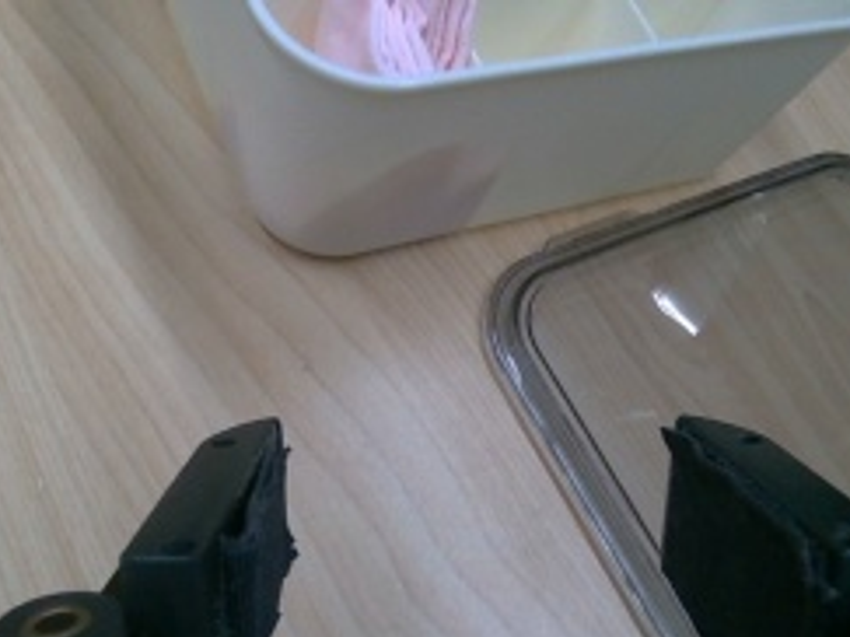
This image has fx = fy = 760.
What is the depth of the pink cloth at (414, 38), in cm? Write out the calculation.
Real size ≈ 4.2 cm
Endpoints: (316, 38), (470, 38)
Size in pixels = 470 - 316 = 154 px
Depth = focal length · real size / size in pixels = 760 · 4.2 / 154 = 20.7 cm
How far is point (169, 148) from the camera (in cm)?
22.8
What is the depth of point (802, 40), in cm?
20.8
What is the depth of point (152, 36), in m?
0.242
